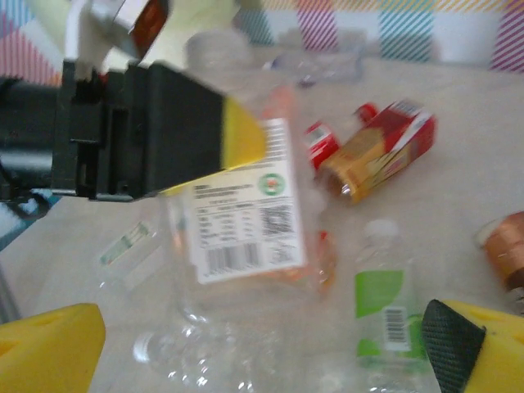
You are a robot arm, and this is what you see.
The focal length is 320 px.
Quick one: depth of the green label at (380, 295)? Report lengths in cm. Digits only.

27.4

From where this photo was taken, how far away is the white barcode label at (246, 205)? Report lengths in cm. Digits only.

17.7

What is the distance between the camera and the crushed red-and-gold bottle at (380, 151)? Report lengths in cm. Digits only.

36.8

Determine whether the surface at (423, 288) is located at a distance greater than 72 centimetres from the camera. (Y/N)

N

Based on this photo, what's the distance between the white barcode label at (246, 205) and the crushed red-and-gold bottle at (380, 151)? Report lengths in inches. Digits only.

9.8

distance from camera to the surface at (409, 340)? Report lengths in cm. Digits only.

24.8

